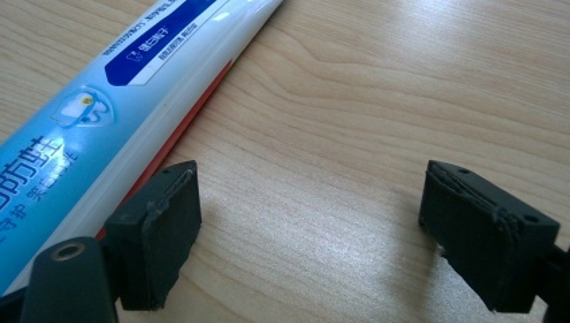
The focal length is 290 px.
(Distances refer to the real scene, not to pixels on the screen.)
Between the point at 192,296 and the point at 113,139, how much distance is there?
5.6cm

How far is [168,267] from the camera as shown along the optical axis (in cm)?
7.0

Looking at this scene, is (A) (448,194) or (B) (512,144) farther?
(B) (512,144)

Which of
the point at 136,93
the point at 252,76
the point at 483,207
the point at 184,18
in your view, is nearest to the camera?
the point at 483,207

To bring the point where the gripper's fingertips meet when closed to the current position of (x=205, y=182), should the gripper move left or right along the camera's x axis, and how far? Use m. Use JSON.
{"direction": "left", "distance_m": 0.040}

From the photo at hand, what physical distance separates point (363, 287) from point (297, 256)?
24mm

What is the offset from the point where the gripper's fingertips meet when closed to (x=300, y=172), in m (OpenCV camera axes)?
(-0.003, -0.002, 0.002)

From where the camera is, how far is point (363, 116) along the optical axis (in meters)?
0.13

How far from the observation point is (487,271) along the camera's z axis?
64 millimetres

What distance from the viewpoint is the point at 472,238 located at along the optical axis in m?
0.07

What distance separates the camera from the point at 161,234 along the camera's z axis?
2.62 inches

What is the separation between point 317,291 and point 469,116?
99mm

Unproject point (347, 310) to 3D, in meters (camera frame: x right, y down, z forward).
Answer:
(0.020, 0.047, 0.092)

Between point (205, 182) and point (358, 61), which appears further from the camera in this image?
point (358, 61)

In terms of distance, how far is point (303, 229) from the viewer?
0.10 m

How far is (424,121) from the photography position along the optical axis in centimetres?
12.5

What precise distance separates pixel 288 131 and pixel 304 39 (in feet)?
0.19

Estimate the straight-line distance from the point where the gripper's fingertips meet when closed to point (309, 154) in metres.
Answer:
0.01

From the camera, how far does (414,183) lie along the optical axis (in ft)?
0.37

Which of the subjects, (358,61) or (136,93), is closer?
(136,93)

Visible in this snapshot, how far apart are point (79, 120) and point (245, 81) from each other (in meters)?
0.07

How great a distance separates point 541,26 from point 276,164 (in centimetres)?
16.1

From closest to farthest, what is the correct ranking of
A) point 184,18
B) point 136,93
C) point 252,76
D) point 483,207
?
point 483,207
point 136,93
point 184,18
point 252,76

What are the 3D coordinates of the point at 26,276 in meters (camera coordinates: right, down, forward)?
(-0.063, 0.028, 0.071)

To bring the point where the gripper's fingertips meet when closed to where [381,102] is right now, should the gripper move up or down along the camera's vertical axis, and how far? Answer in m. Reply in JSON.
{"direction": "up", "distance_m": 0.033}

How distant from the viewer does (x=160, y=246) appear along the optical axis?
0.07m

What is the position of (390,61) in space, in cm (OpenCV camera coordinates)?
(5.2, -4.9, 14.2)
